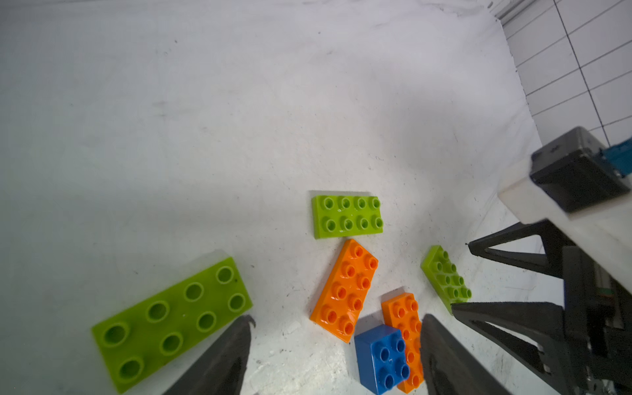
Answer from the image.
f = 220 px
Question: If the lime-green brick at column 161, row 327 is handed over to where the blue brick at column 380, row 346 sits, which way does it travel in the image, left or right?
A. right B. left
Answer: A

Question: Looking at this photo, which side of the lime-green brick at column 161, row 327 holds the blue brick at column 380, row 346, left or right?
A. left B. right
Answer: B

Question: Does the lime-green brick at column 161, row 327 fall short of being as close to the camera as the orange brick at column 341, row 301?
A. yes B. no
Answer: B

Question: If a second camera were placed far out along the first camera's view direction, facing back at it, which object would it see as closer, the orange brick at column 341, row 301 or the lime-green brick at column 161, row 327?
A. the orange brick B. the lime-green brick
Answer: A

